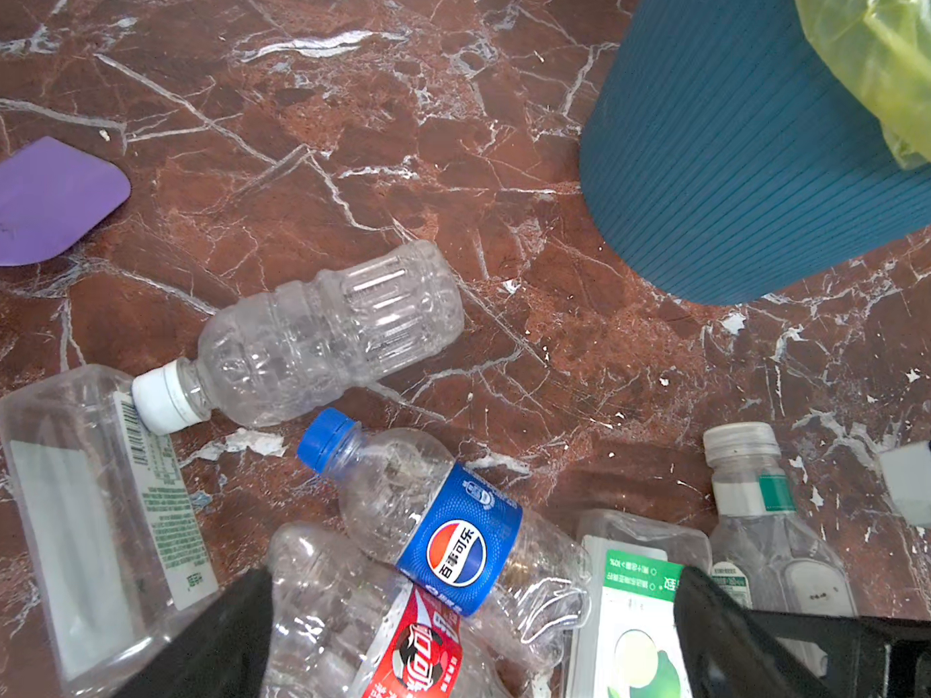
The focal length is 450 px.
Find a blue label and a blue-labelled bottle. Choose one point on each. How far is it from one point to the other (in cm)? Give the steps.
Blue label: at (454, 557), depth ≈ 20.4 cm
Blue-labelled bottle: at (427, 516), depth ≈ 20.6 cm
Gap in the image plane ≈ 2.1 cm
Depth gap = 20.6 - 20.4 = 0.2 cm
Straight-line distance = √(gap in the image plane² + depth gap²) = √(2.1² + 0.2²) = 2.1 cm
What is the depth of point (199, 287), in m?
0.273
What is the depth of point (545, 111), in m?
0.363
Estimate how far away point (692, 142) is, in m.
0.236
